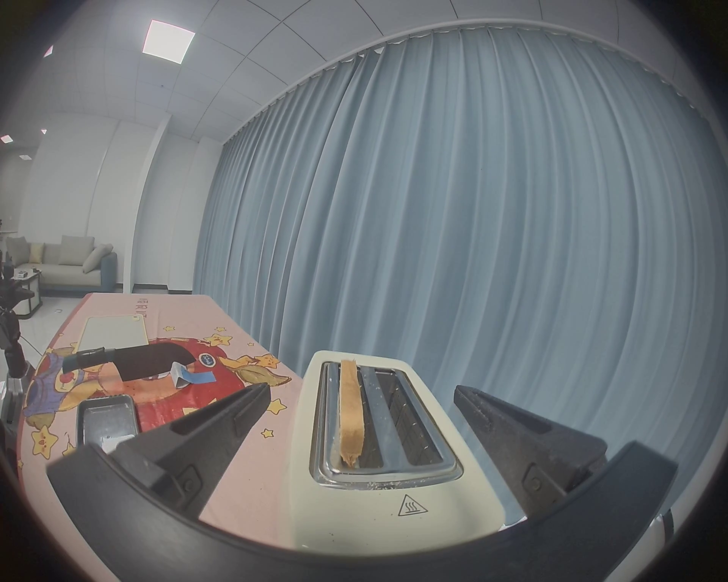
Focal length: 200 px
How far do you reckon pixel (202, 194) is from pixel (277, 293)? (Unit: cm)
~310.5 centimeters

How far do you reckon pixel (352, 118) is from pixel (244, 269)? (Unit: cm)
~148.8 centimeters

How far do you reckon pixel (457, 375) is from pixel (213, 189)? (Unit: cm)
~388.0 centimeters

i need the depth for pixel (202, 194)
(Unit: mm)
~2600 millimeters

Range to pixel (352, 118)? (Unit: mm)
~1017 millimeters

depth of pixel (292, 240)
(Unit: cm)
~116.6 centimeters

